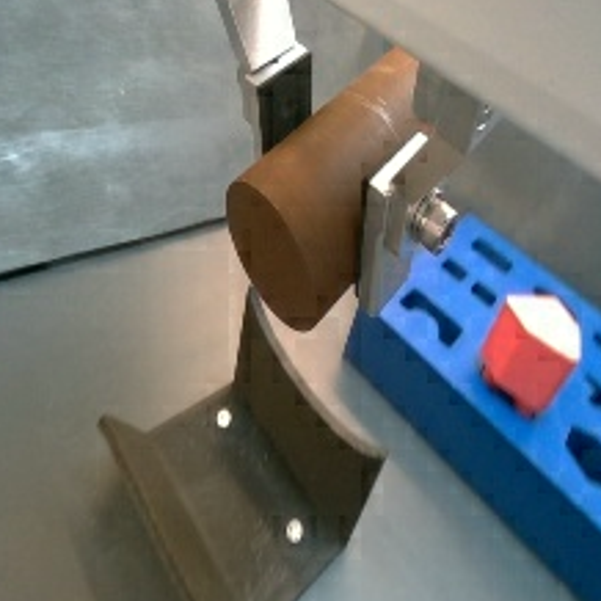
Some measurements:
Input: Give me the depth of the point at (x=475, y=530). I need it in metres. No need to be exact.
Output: ~0.30 metres
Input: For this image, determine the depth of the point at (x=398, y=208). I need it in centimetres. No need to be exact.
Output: ~11 centimetres
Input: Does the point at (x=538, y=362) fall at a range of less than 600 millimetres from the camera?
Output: yes
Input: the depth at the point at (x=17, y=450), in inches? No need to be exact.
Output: ~10 inches
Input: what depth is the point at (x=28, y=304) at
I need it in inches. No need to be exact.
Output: ~13 inches
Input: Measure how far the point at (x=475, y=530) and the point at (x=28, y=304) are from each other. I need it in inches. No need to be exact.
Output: ~14 inches
